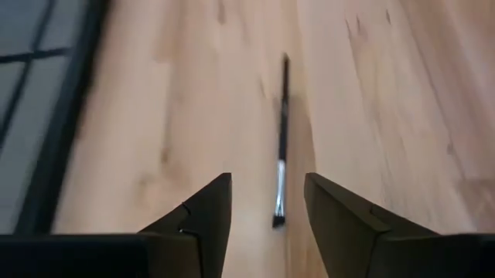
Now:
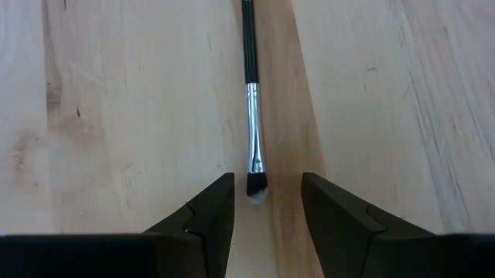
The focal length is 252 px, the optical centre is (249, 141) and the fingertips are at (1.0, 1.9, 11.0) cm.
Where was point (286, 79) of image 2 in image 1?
[302, 162]
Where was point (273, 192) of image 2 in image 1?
[288, 230]
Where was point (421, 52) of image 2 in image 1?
[387, 154]
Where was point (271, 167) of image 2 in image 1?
[289, 215]
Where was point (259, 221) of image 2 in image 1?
[277, 246]
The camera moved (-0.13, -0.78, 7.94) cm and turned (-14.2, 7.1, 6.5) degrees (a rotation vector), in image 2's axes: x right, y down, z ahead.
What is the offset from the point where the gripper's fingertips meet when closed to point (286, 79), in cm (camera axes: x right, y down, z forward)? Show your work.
Same point in image 1: (302, 162)
Lens distortion: small
Without the rotation = (302, 162) rotated by (14.2, -7.1, -6.5) degrees = (269, 95)
Parallax in x = 269 - 286 = -17 px
Pixels from centre = 269 - 249 = 20 px
Depth = (focal length * move right - pixels from centre * move ahead) / parallax = (252 * (-0.13) - 20 * 7.94) / (-17) = (-32.76 - 158.8) / (-17) = -191.56 / (-17) = 11.3 cm
Right of the camera = (x - centre x) * depth / focal length = (286 - 249) * 11.3 / 252 = 1.7 cm
Down from the camera = (y - centre y) * depth / focal length = (79 - 141) * 11.3 / 252 = -2.8 cm
From the fingertips = (right, down, depth) - fingertips = (1.7, -2.8, 11.3) - (1.0, 1.9, 11.0) = (0.7, -4.7, 0.3) cm
If I closed now, would that point be between the fingertips? no
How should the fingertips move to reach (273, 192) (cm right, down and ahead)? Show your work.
Same point in image 1: (288, 230)
Lens distortion: small
Without the rotation = (288, 230) rotated by (14.2, -7.1, -6.5) degrees = (261, 161)
Parallax in y = 161 - 192 = -31 px
Pixels from centre = 161 - 141 = 20 px
Depth = (focal length * move down - pixels from centre * move ahead) / parallax = (252 * (-0.78) - 20 * 7.94) / (-31) = (-196.56 - 158.8) / (-31) = -355.36 / (-31) = 11.5 cm
Right of the camera = (x - centre x) * depth / focal length = (273 - 249) * 11.5 / 252 = 1.1 cm
Down from the camera = (y - centre y) * depth / focal length = (192 - 141) * 11.5 / 252 = 2.3 cm
From the fingertips = (right, down, depth) - fingertips = (1.1, 2.3, 11.5) - (1.0, 1.9, 11.0) = (0.1, 0.4, 0.5) cm
If I closed now, would that point be between the fingertips? yes
